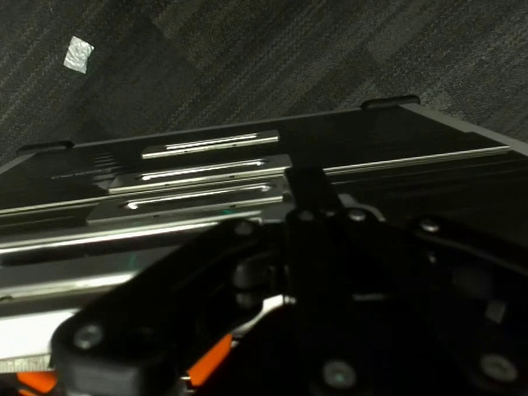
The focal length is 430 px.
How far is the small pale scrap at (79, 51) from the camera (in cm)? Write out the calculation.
Real size ≈ 6.6 cm
Edge pixels: (73, 69), (83, 41)
Size in pixels = sqrt((83 - 73)^2 + (69 - 41)^2) = 30 px
Depth = focal length * real size / size in pixels = 430 * 6.6 / 30 = 94.6 cm
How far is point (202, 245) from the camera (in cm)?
11.5
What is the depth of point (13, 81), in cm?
96.2
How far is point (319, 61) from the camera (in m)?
0.909
